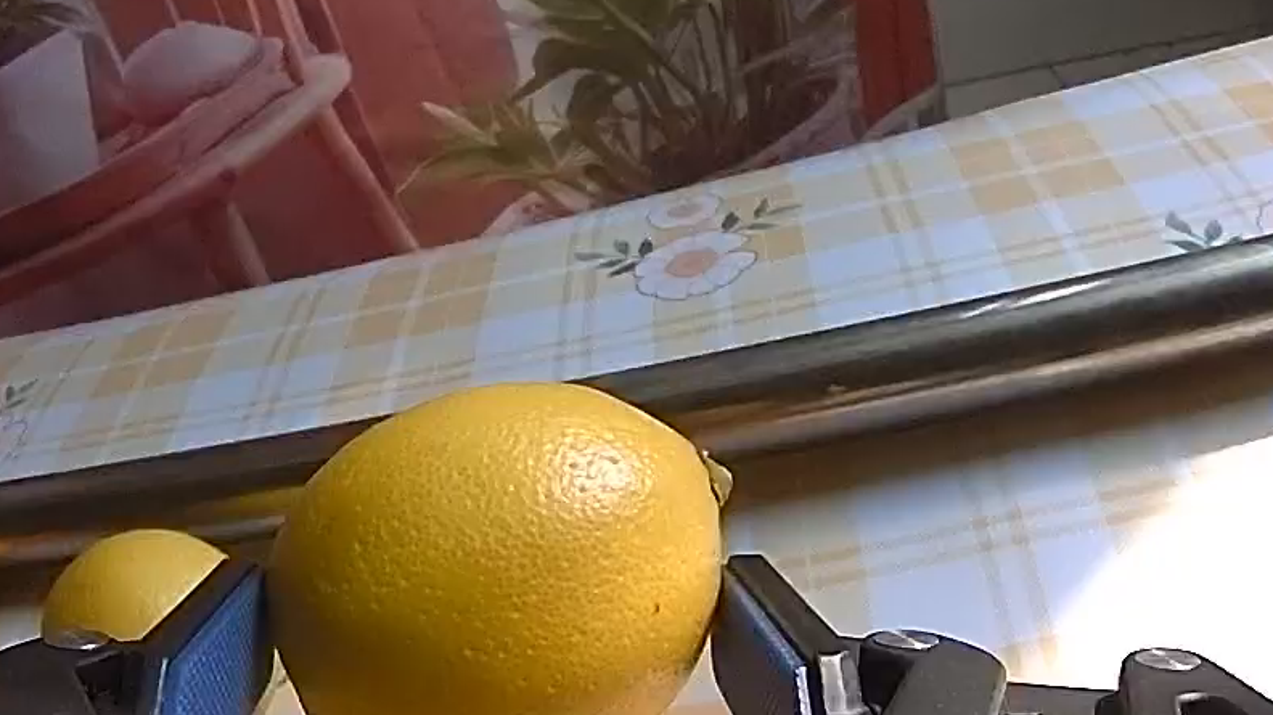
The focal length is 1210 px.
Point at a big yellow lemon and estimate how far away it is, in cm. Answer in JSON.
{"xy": [499, 587], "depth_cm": 11.8}
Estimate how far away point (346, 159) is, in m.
0.768
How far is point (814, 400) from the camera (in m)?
0.274
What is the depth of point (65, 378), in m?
0.448
